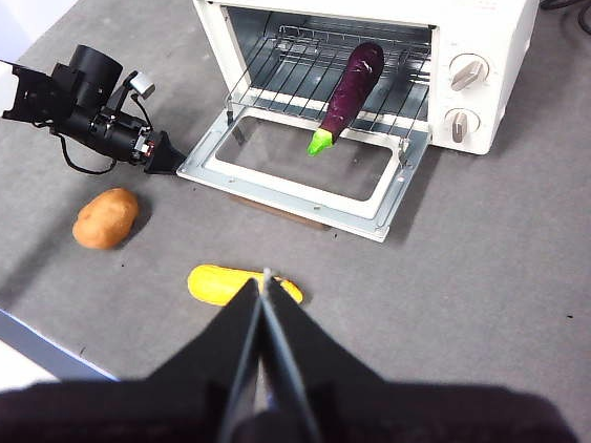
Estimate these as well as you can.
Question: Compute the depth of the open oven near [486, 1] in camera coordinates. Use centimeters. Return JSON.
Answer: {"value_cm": 44.3}

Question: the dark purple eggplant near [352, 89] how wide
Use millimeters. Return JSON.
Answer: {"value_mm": 39}

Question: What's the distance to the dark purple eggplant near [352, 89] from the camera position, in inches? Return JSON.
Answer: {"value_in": 21.5}

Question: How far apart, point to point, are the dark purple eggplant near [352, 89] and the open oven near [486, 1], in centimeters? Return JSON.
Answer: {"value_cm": 15.9}

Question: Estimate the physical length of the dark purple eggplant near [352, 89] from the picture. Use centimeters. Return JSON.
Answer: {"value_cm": 14.2}

